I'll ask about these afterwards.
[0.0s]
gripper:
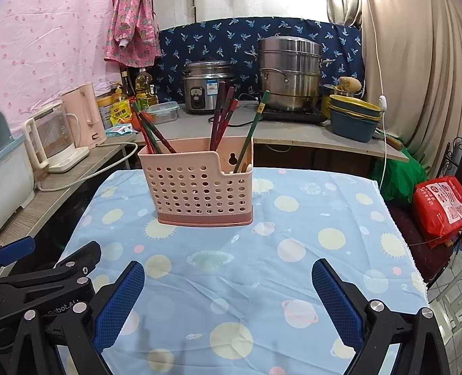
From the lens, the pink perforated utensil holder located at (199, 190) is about 33.4 centimeters away.
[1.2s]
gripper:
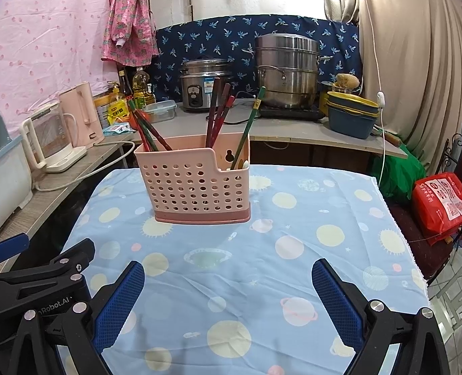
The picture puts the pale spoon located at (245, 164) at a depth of 32.2 centimeters.
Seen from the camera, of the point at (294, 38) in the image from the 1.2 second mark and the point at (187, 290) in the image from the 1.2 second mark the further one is the point at (294, 38) in the image from the 1.2 second mark.
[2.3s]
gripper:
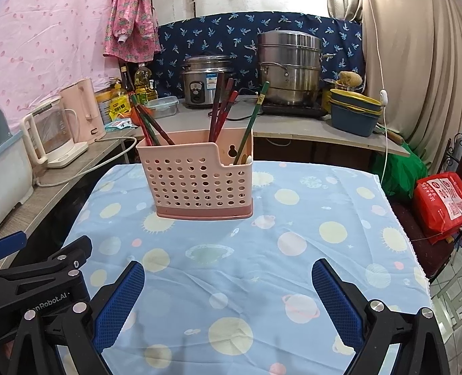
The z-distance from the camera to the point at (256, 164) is 52.4 centimeters.
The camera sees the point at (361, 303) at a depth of 6.0 centimeters.
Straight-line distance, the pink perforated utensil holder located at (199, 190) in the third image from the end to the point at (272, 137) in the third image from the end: 41.9 centimeters.
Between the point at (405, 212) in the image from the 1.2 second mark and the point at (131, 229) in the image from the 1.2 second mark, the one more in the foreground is the point at (131, 229) in the image from the 1.2 second mark.
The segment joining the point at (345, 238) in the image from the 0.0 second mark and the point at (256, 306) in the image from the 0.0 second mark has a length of 20.0 centimeters.
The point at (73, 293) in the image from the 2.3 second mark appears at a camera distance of 7.5 centimeters.
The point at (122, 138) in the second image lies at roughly 65.1 centimeters from the camera.
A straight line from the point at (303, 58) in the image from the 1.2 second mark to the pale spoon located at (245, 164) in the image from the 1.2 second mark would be 63.3 centimeters long.
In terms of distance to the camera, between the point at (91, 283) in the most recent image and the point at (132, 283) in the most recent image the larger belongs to the point at (91, 283) in the most recent image.
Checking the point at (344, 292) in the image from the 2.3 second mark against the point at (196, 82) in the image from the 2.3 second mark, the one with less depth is the point at (344, 292) in the image from the 2.3 second mark.
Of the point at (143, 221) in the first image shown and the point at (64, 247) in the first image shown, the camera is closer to the point at (143, 221) in the first image shown.
